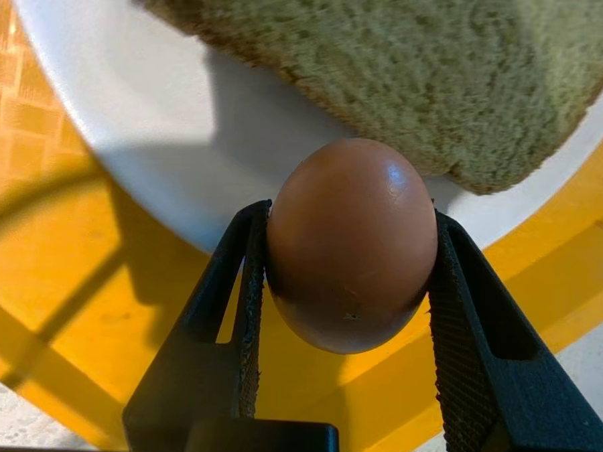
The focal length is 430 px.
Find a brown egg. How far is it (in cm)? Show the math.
Pixel: (352, 223)
Edges: (268, 247), (437, 244)
Apparent size = sqrt((437 - 268)^2 + (247 - 244)^2) = 169 px
Actual size ≈ 4.0 cm
Distance from the camera = focal length * actual size / apparent size = 430 * 4.0 / 169 = 10.2 cm
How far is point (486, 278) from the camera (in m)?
0.10
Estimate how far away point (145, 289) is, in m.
0.15
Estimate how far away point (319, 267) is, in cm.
9.6
